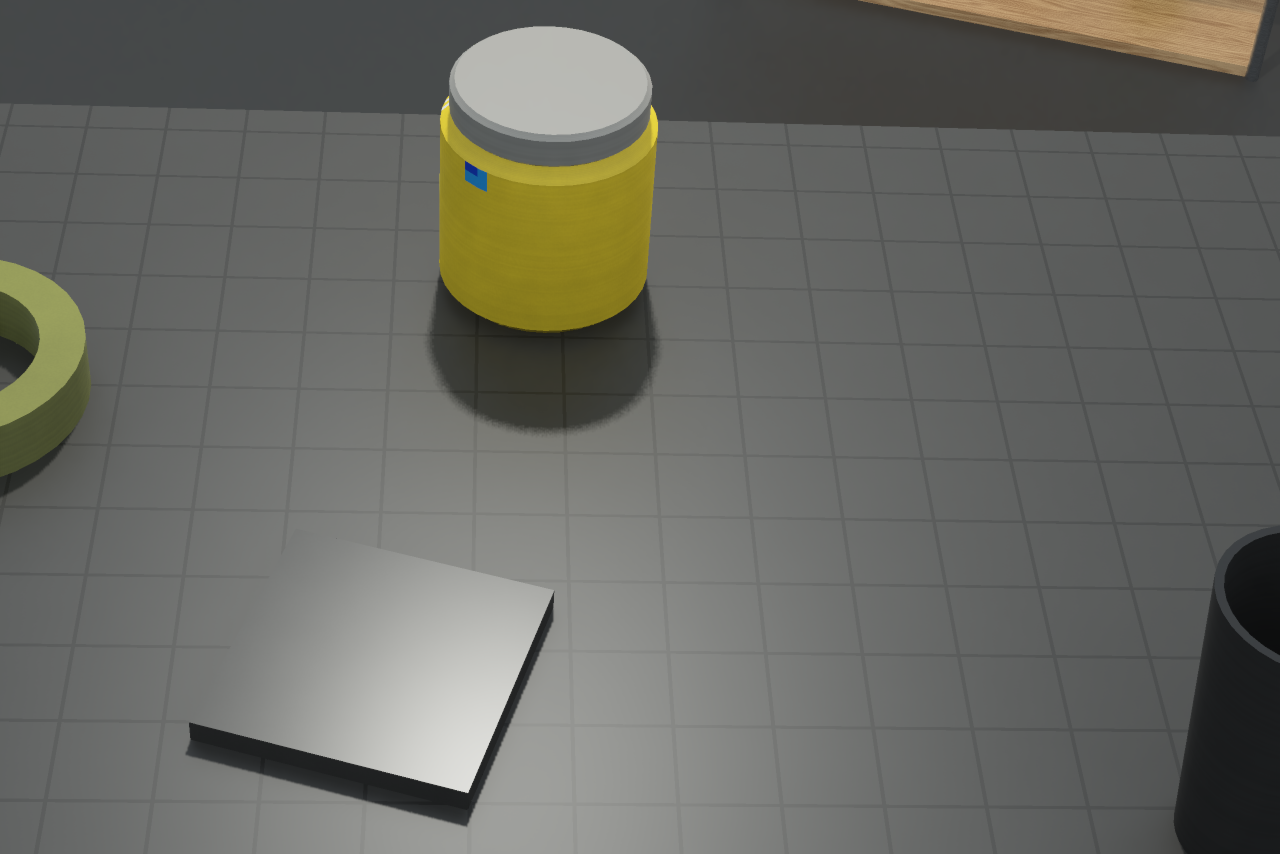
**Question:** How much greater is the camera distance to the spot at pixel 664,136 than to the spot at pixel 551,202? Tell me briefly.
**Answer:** Roughly 15.9 cm.

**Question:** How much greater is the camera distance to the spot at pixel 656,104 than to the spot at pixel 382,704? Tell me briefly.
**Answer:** Roughly 175.1 cm.

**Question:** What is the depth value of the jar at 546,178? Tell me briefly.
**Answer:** Estimated at 94.6 cm.

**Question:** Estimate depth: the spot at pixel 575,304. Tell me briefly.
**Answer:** Roughly 98.8 cm.

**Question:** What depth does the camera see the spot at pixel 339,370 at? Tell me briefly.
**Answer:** It's 97.7 cm away.

